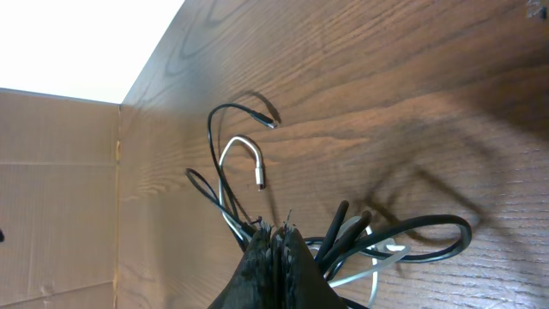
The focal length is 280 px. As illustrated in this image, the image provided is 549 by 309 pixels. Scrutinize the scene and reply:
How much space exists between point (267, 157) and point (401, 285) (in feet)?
0.555

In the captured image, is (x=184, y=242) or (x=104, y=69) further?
(x=104, y=69)

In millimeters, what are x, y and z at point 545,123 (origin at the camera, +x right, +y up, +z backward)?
(129, 14, -130)

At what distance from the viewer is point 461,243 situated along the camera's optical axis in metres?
0.154

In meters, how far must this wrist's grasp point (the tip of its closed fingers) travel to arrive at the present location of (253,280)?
0.033

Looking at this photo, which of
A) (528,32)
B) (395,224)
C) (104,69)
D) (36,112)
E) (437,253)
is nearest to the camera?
(528,32)

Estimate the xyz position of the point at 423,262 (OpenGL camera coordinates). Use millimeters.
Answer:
(93, -67, -169)

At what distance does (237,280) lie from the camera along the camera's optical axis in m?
0.061

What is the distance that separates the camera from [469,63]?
0.155 meters

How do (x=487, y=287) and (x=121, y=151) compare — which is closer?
(x=487, y=287)

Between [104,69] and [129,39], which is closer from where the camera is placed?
[129,39]

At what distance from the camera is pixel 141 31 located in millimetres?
617

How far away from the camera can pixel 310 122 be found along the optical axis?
25.1 centimetres

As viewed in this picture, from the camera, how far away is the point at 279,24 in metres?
0.293

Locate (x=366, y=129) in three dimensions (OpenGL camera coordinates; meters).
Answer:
(0.070, 0.018, -0.205)

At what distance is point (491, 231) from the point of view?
0.472ft

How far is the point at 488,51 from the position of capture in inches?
5.85

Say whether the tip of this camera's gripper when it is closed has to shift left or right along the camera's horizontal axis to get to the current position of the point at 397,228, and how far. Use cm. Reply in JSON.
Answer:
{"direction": "right", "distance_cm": 8.2}

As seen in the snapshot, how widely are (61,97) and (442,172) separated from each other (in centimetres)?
109.2

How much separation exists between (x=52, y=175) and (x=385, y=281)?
1005mm

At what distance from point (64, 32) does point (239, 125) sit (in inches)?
21.67

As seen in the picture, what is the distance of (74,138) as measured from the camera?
90.1 centimetres

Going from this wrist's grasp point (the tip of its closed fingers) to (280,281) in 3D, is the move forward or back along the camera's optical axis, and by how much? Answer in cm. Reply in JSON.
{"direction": "back", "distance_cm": 2.1}

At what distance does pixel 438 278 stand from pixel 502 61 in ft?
0.410

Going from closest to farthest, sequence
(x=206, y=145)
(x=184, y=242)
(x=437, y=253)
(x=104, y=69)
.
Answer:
(x=437, y=253)
(x=206, y=145)
(x=184, y=242)
(x=104, y=69)

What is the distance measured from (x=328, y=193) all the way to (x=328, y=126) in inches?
2.19

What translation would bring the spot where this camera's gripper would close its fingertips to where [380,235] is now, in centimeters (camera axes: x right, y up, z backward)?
(7.3, -2.0, -9.0)
